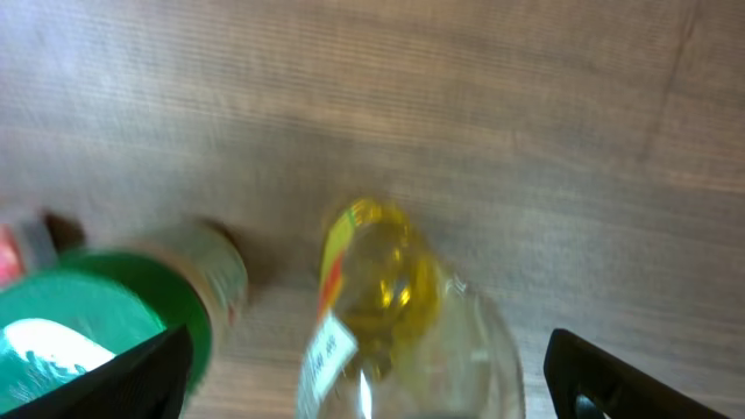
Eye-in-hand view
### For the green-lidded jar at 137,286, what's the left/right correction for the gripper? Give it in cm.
6.9 cm to the left

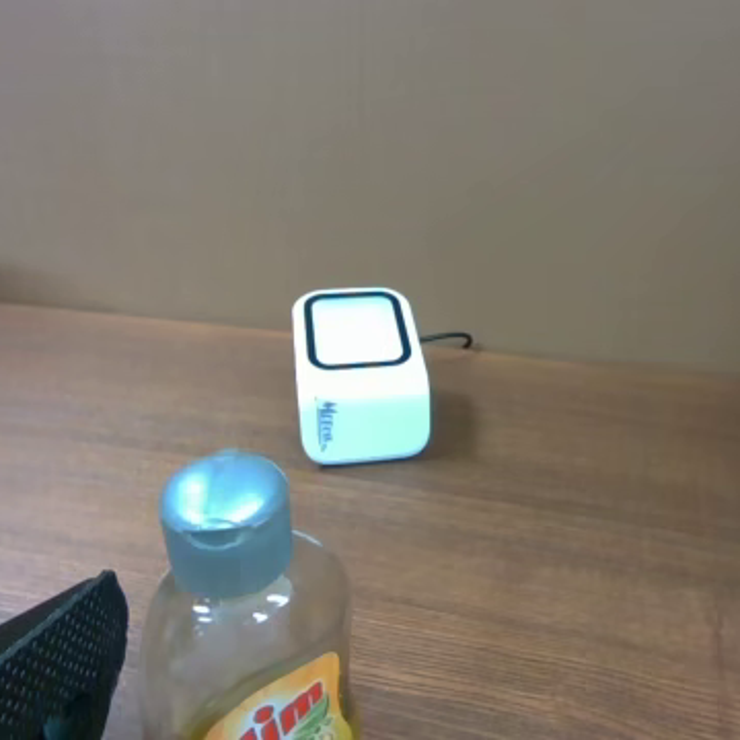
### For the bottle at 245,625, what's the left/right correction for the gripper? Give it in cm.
5.1 cm to the left

